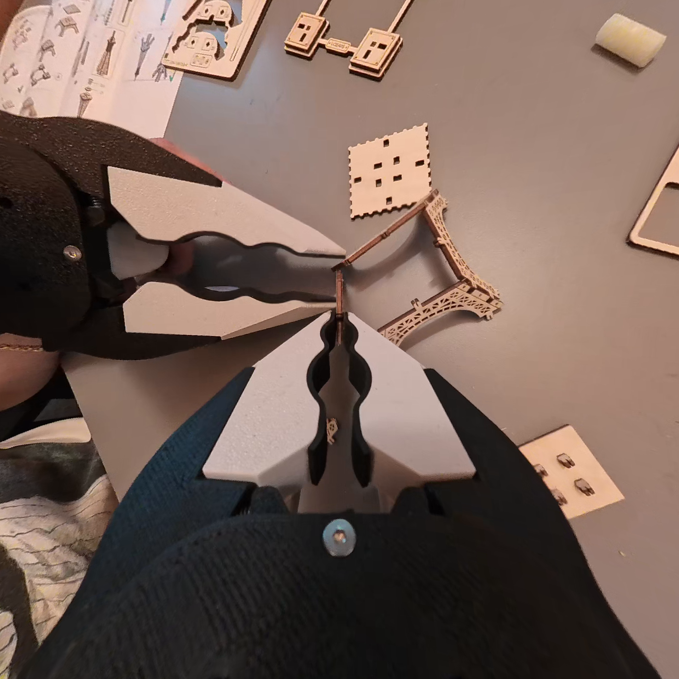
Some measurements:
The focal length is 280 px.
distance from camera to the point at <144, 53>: 10 inches
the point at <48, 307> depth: 5 inches
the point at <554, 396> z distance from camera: 5 inches
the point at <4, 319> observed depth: 4 inches
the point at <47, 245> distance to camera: 4 inches
